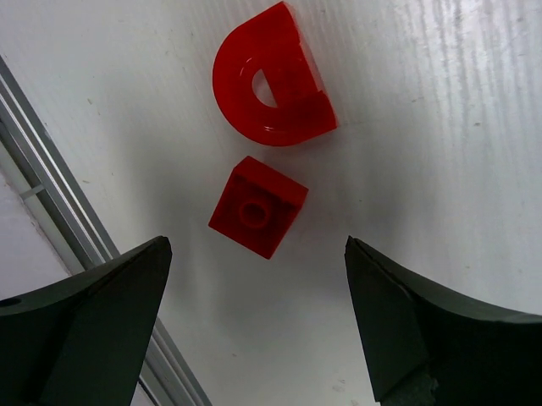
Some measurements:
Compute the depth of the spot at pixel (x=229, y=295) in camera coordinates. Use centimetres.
19.3
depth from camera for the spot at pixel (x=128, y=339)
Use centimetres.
10.6
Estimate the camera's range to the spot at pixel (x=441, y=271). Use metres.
0.153
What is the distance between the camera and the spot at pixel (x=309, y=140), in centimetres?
14.3
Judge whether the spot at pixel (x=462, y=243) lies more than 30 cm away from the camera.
Nope.
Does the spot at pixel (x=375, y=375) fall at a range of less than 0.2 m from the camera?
Yep.
